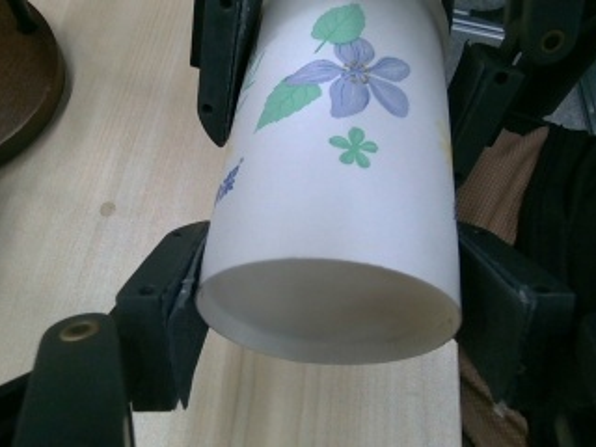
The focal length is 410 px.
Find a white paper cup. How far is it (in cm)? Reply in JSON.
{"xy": [328, 289], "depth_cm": 6.4}
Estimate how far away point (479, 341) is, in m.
0.074
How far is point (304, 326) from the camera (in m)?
0.077
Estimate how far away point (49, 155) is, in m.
0.170
